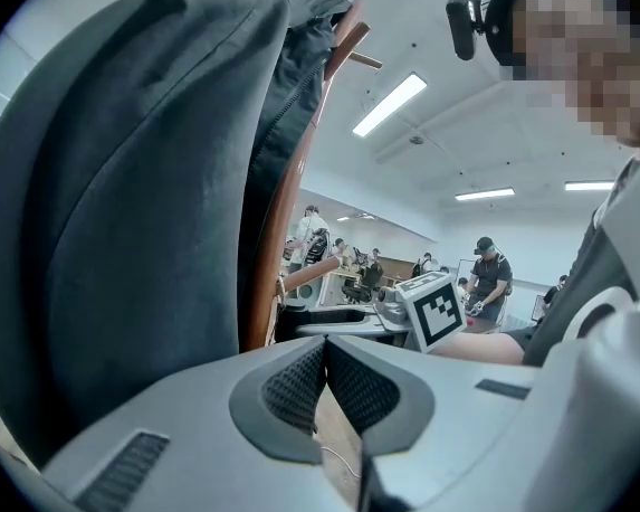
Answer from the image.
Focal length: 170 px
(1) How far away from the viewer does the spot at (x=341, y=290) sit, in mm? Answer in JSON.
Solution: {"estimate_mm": 3639}
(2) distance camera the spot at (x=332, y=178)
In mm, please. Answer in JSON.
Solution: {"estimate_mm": 3262}
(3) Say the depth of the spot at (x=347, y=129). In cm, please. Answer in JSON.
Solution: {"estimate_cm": 283.0}
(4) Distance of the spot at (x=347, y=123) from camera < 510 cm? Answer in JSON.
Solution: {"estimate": true}
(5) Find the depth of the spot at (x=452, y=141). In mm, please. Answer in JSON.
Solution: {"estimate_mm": 2205}
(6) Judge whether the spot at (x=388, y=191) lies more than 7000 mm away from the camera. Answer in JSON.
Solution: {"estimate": false}
